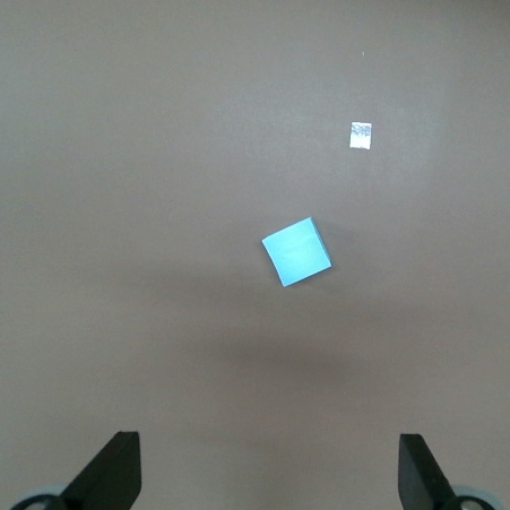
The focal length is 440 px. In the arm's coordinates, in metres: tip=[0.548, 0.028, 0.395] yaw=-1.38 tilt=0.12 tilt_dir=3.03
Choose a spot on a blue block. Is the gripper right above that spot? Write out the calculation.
Blue block: at (297, 251)
Where the gripper would land: (300, 269)
Error right in the picture ~ -0.002 m
Error up in the picture ~ 0.021 m
Picture right, in the arm's axes = (cos(yaw), sin(yaw)) = (cos(-1.38), sin(-1.38)) = (0.190, -0.982)
Picture up, in the arm's axes = (-sin(yaw), cos(yaw)) = (0.982, 0.190)
Move = error right * picture right + error up * picture up = -0.002 * (0.190, -0.982) + 0.021 * (0.982, 0.190) = (0.020, 0.006) m
New position = tip + move = (0.548, 0.028) + (0.020, 0.006) = (0.568, 0.034) m
Length of the move = sqrt(0.020**2 + 0.006**2) = 0.021 m
Lined up (within 0.02 m)? 0.021 >= 0.02, so no
